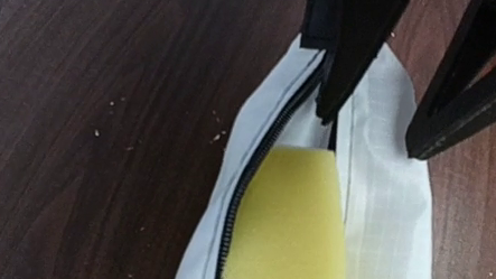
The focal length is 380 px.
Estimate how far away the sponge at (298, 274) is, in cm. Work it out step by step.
Physical size ≈ 2.8 cm
Edge pixels: (223, 274), (344, 274)
Apparent size = 344 - 223 = 121 px
Distance = focal length * physical size / apparent size = 380 * 2.8 / 121 = 8.8 cm
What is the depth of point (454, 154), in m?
0.229
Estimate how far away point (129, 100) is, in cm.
22.6
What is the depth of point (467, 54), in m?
0.117
